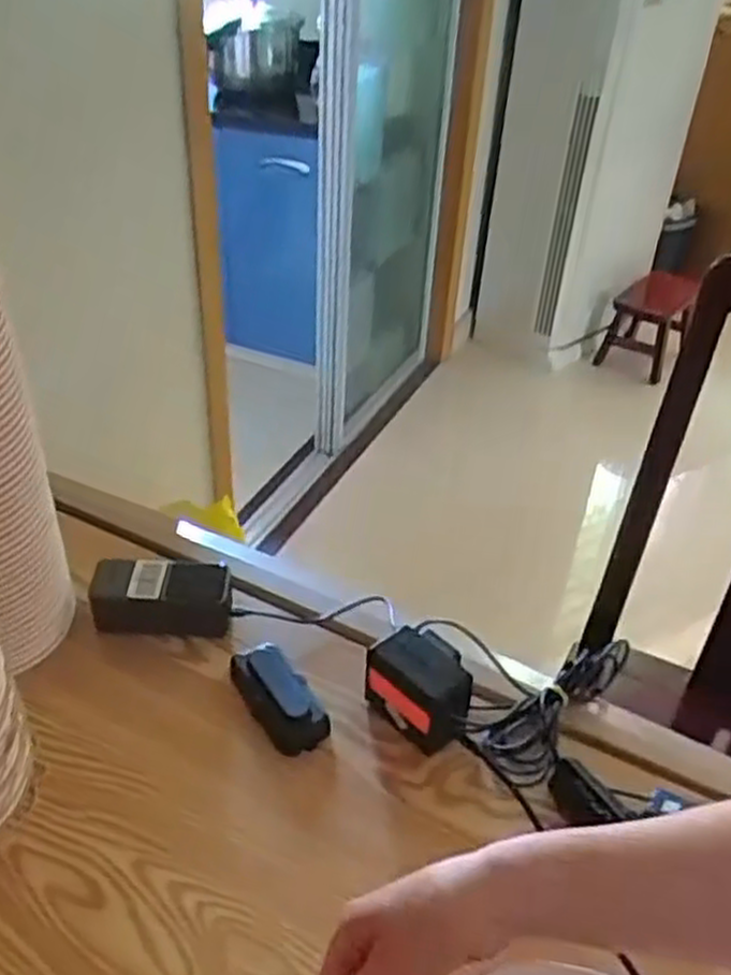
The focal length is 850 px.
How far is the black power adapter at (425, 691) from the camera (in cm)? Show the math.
Opposite edges: (375, 643), (462, 730)
Actual size ≈ 10.2 cm
Size in the image = sqrt((462 - 375)^2 + (730 - 643)^2) = 123 px
Distance = focal length * actual size / size in the image = 850 * 10.2 / 123 = 70.5 cm
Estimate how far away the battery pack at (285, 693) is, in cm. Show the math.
Opposite edges: (247, 650), (313, 750)
Actual size ≈ 10.5 cm
Size in the image = sqrt((313 - 247)^2 + (750 - 650)^2) = 120 px
Distance = focal length * actual size / size in the image = 850 * 10.5 / 120 = 74.4 cm
